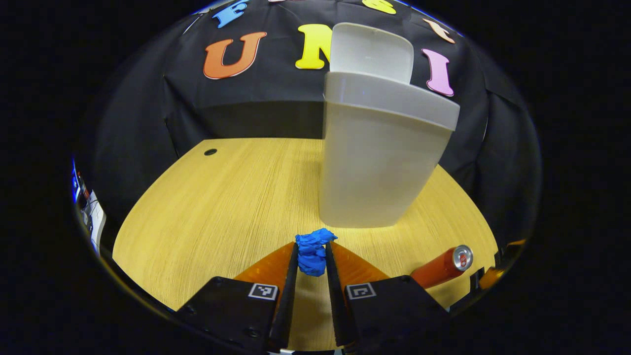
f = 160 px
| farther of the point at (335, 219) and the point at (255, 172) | the point at (255, 172) |
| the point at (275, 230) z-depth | 273 millimetres |
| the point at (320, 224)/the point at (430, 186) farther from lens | the point at (430, 186) |
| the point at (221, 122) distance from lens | 574 millimetres |
